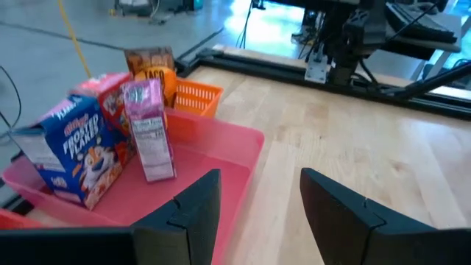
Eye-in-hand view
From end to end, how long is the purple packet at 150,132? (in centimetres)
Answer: 13.1 cm.
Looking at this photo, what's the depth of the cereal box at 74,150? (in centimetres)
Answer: 24.9 cm.
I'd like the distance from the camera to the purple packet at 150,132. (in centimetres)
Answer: 26.8 cm.
